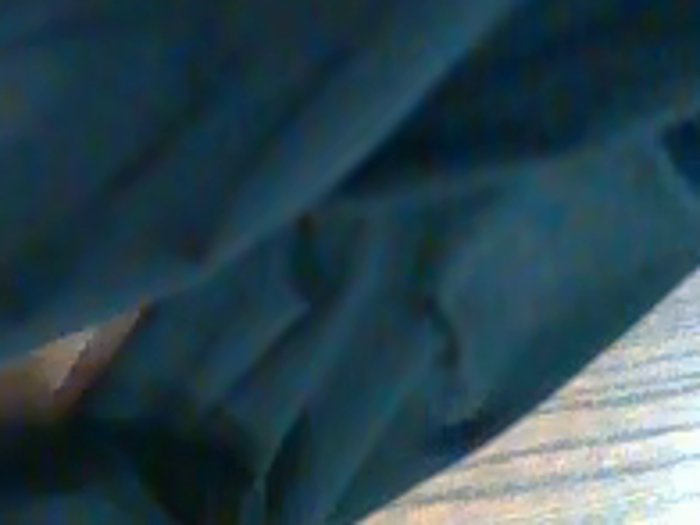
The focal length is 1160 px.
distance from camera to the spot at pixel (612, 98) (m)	0.306
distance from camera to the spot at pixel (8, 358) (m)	0.315
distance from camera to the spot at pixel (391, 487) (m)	0.344
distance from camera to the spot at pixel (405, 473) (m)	0.344
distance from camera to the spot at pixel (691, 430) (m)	0.372
